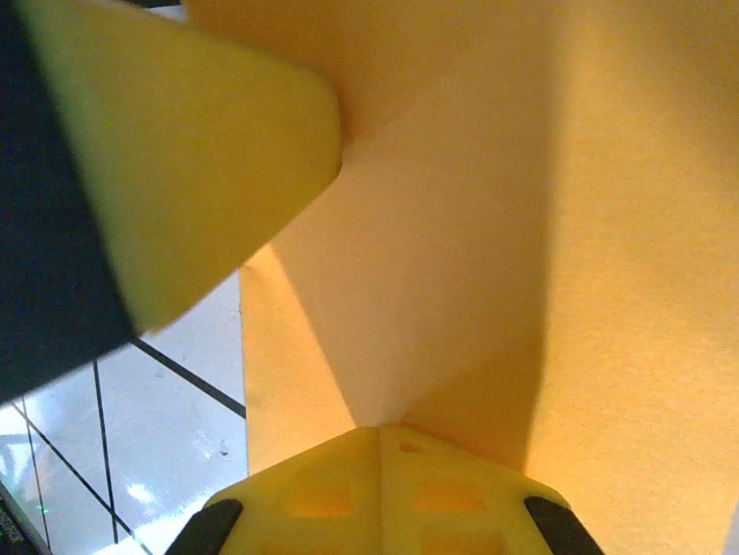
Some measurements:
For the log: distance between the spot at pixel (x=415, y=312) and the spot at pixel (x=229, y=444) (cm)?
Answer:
8.1 centimetres or so.
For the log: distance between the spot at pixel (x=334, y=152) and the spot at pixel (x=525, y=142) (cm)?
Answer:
2.8 centimetres or so.
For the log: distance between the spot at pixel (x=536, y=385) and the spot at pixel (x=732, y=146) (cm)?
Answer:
4.1 centimetres or so.
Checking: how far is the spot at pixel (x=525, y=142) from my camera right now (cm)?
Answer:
6.5 centimetres from the camera.
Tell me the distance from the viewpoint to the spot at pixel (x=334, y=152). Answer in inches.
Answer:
Looks like 2.8 inches.
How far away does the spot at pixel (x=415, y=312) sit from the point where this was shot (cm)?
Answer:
8.3 centimetres or so.
